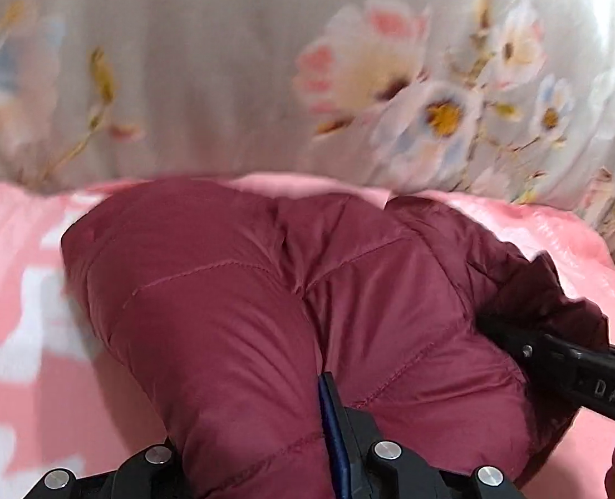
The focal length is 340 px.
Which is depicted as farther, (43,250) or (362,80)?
(362,80)

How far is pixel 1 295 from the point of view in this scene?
0.19 metres

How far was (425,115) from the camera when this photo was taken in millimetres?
488

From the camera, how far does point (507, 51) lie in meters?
0.45

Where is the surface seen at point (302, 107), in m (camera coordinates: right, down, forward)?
(-0.003, -0.183, 0.414)

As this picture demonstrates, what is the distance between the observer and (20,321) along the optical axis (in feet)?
0.60

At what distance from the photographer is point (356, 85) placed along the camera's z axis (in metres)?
0.41

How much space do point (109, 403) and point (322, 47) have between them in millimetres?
410

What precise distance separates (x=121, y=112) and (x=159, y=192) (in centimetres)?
25.0

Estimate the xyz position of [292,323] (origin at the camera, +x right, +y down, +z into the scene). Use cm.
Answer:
(-0.6, 2.8, 12.8)

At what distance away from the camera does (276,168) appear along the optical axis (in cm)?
47.4

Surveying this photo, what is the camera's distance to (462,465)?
0.09 metres

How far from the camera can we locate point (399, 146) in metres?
0.52

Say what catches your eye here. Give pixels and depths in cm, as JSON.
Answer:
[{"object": "maroon quilted jacket", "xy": [273, 307], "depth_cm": 12.9}]

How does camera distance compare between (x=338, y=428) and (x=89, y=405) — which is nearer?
(x=338, y=428)

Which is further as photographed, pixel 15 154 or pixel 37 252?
pixel 15 154

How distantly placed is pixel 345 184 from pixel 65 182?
15.87 inches

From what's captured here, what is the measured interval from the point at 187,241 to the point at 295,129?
0.34 meters
